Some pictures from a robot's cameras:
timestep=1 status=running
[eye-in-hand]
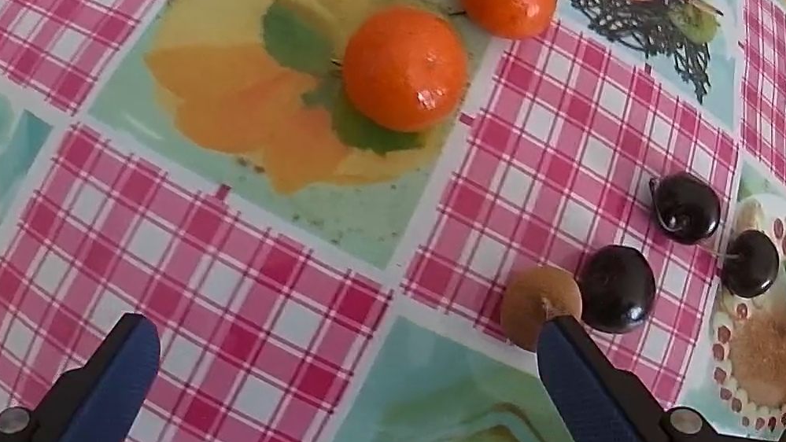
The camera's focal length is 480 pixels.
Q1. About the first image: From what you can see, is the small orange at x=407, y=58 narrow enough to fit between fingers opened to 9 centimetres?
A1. Yes.

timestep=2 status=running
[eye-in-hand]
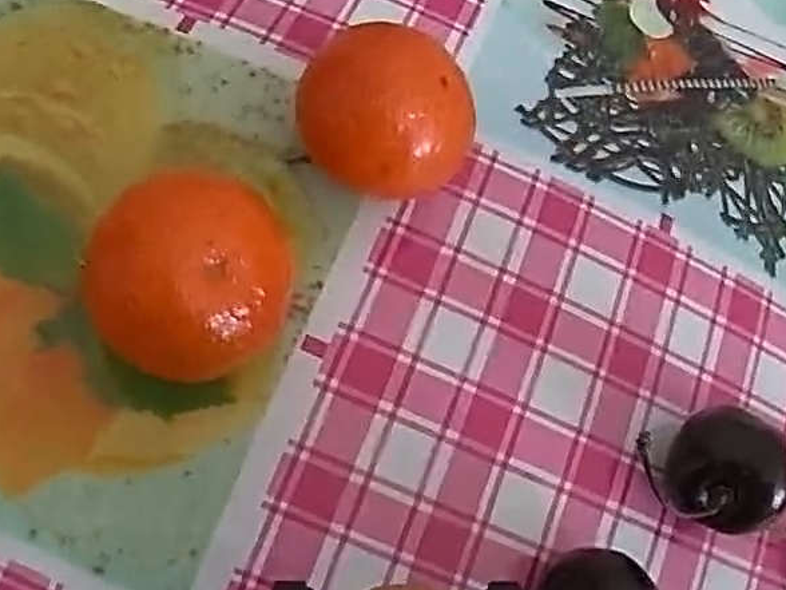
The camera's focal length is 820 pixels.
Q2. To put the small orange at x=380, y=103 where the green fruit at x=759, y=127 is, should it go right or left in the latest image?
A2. Right.

